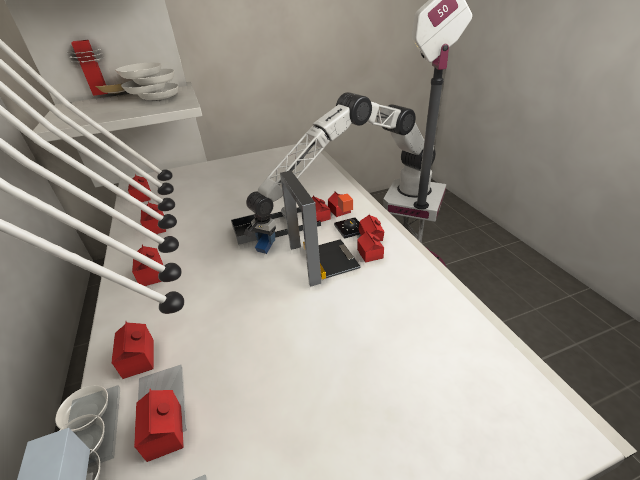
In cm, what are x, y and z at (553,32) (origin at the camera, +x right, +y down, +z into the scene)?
(146.5, -130.2, 224.0)

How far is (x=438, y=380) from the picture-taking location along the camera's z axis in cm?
110.3

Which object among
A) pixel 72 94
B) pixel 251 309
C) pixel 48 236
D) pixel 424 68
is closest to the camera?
pixel 251 309

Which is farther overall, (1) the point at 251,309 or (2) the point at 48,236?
(2) the point at 48,236

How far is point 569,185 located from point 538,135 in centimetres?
41.3

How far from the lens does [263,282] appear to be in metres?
1.51

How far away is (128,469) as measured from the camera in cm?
95.0

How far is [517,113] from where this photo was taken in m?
2.63

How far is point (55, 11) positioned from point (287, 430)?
2.38 m

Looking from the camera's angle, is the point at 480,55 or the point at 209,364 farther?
the point at 480,55

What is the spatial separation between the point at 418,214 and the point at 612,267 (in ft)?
4.33

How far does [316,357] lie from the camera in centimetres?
119.5

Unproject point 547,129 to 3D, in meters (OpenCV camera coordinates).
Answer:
(1.558, -0.757, 2.444)

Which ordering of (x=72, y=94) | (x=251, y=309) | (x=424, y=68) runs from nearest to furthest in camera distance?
1. (x=251, y=309)
2. (x=72, y=94)
3. (x=424, y=68)

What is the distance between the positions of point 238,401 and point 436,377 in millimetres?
615

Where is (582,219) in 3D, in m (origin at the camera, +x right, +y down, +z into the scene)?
(1.746, -0.136, 2.373)

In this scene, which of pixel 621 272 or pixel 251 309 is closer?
pixel 251 309

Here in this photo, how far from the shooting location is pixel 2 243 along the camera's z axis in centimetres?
185.2

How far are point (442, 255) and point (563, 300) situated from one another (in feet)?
2.74

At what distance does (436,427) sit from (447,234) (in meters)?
2.25

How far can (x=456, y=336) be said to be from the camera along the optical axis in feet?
4.04

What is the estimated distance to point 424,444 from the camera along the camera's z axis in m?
0.96

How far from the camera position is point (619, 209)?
2140 mm
